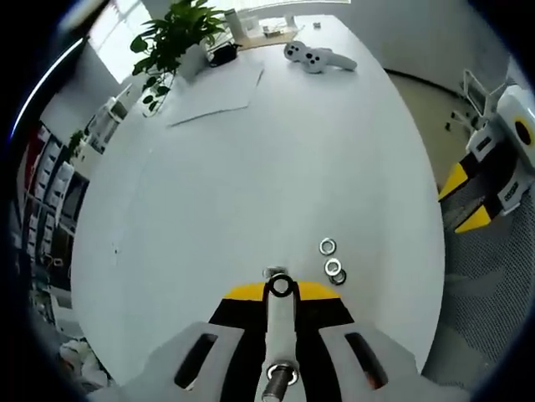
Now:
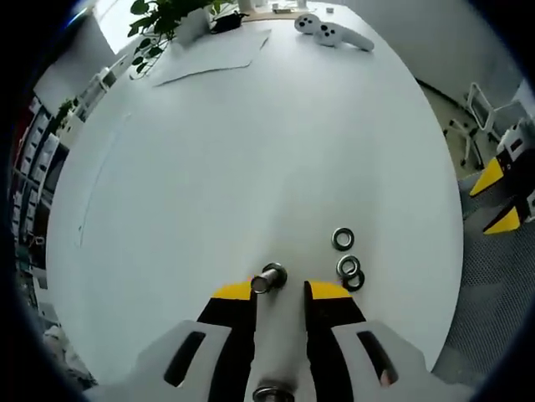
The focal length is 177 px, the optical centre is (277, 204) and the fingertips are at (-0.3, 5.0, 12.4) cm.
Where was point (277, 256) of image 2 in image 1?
[280, 263]
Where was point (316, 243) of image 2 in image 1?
[308, 251]
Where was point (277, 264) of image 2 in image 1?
[280, 269]
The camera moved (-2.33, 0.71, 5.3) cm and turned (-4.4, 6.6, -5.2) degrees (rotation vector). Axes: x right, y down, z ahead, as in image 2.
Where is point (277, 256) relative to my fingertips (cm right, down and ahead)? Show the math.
In image 1: (280, 263)
Lens distortion: small
Without the rotation = (280, 263) rotated by (4.4, -6.6, 5.2) degrees = (255, 248)
Disparity in x = 255 - 277 = -22 px
Pixels from centre = 255 - 277 = -22 px
Depth = (focal length · move right - pixels from centre · move ahead) / disparity = (177 · (-2.33) - (-22) · 5.3) / (-22) = (-412.41 - (-116.6)) / (-22) = -295.81 / (-22) = 13.4 cm
Right of the camera ≈ 0.0 cm
Down from the camera ≈ 4.1 cm
From the fingertips = (right, down, depth) - fingertips = (0.0, 4.1, 13.4) - (-0.3, 5.0, 12.4) = (0.3, -0.9, 1.0) cm
Between the fingers? maybe
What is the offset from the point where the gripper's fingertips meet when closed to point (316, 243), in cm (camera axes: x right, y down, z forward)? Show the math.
In image 1: (308, 251)
Lens distortion: small
Without the rotation = (308, 251) rotated by (4.4, -6.6, 5.2) degrees = (283, 238)
Disparity in x = 283 - 316 = -33 px
Pixels from centre = 283 - 277 = 6 px
Depth = (focal length · move right - pixels from centre · move ahead) / disparity = (177 · (-2.33) - 6 · 5.3) / (-33) = (-412.41 - 31.8) / (-33) = -444.21 / (-33) = 13.5 cm
Right of the camera = (x - centre x) · depth / focal length = (316 - 277) · 13.5 / 177 = 3.0 cm
Down from the camera = (y - centre y) · depth / focal length = (243 - 204) · 13.5 / 177 = 3.0 cm
From the fingertips = (right, down, depth) - fingertips = (3.0, 3.0, 13.5) - (-0.3, 5.0, 12.4) = (3.3, -2.0, 1.1) cm
Between the fingers? no
